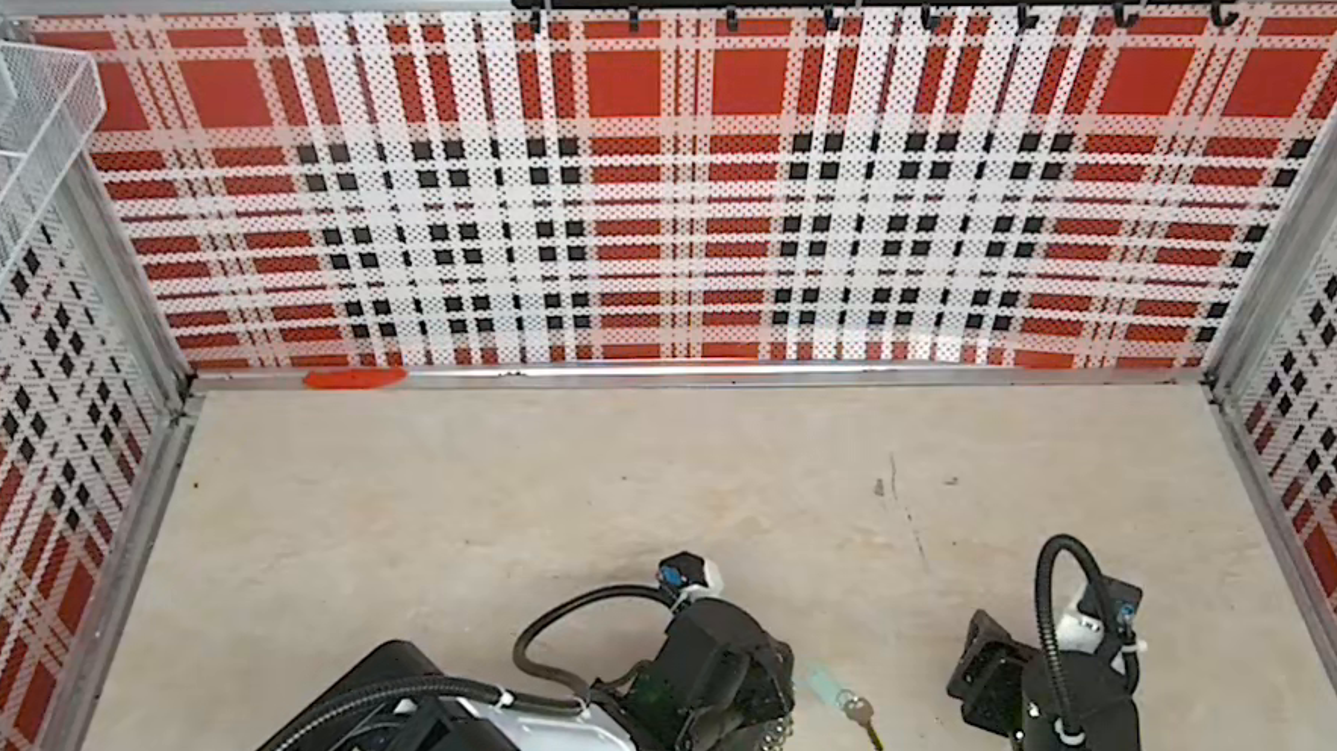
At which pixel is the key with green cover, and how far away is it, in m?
(854, 707), 0.979 m
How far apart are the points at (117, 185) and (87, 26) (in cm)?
16.7
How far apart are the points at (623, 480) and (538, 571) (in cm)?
14.0
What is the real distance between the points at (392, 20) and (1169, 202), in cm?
77.6
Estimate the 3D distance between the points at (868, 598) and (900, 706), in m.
0.11
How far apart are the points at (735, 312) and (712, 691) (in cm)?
59.7
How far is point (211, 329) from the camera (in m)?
1.24
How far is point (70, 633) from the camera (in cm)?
108.8
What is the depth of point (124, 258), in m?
1.14
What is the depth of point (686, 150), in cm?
108.5
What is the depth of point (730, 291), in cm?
123.8
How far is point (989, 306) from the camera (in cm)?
124.5
